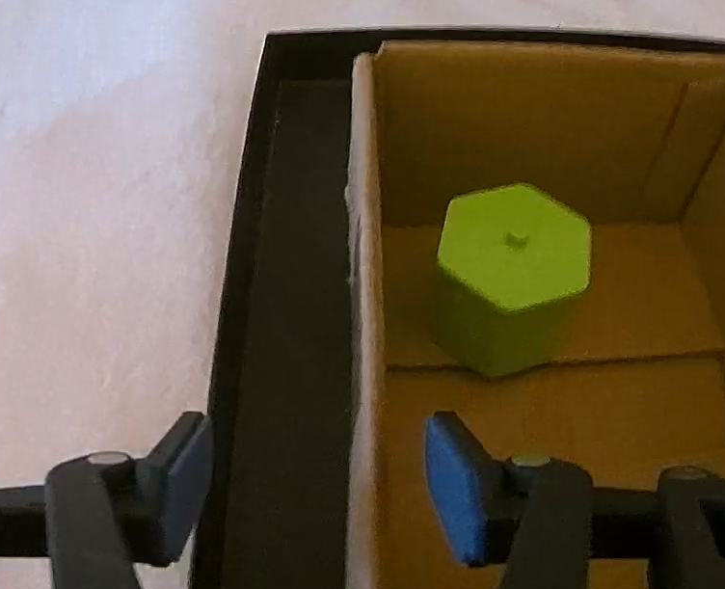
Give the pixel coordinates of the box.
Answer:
(363, 290)

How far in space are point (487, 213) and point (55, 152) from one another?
9.86 inches

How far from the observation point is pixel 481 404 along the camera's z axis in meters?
0.271

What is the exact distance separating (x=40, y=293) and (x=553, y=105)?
242 mm

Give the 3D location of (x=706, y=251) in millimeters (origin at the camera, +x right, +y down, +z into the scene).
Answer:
(151, -17, 289)

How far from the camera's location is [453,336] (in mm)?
267

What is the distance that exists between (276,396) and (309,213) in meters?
0.093

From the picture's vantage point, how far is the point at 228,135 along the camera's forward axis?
367mm

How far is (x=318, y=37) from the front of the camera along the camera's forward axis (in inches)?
14.02

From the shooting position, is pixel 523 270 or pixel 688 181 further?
pixel 688 181

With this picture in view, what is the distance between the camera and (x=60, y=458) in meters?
0.269

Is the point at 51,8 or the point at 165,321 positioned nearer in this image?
the point at 165,321

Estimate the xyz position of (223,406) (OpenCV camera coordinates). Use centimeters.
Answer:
(-5.2, 4.2, 26.2)

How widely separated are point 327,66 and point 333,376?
17.5 centimetres

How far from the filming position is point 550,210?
0.256 meters

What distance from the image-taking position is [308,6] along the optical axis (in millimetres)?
440

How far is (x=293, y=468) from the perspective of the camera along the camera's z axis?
0.265 metres

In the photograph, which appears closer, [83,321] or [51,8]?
[83,321]
